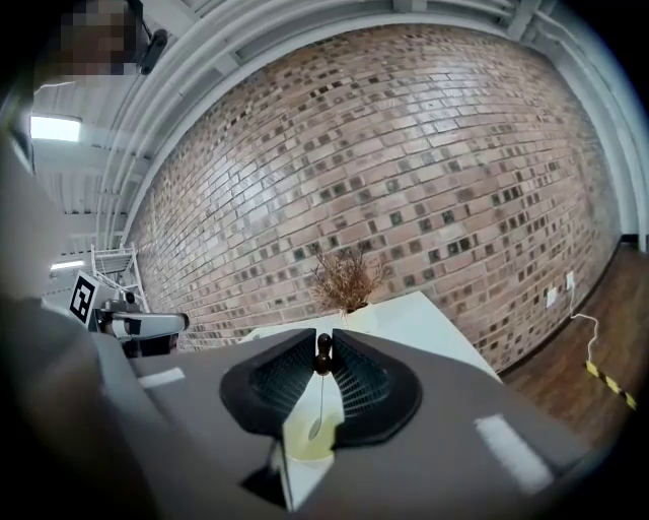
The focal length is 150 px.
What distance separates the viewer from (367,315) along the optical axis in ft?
1.302

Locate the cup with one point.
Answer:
(303,447)

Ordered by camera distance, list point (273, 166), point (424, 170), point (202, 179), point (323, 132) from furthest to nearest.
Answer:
point (202, 179), point (273, 166), point (323, 132), point (424, 170)

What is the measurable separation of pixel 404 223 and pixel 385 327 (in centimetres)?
36.3

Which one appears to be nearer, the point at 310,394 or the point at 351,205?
the point at 310,394

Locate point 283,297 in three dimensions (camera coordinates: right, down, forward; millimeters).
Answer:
(-194, 188, 676)

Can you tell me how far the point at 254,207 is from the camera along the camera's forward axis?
0.669 meters

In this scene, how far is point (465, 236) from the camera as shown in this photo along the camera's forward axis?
1.511ft

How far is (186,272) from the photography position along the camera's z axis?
87.0 centimetres

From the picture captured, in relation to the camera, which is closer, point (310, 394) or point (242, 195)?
point (310, 394)

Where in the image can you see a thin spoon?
(321, 354)

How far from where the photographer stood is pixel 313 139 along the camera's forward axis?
569mm

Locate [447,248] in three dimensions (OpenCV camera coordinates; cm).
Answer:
(45.5, -2.9, 48.5)

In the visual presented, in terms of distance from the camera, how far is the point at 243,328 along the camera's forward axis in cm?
76.5

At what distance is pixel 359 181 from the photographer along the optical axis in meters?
0.545

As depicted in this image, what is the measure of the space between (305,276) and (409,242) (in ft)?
1.410

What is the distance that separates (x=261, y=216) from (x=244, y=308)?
486mm

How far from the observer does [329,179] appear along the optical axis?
1.879 ft

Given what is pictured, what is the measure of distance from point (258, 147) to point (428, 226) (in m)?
0.848
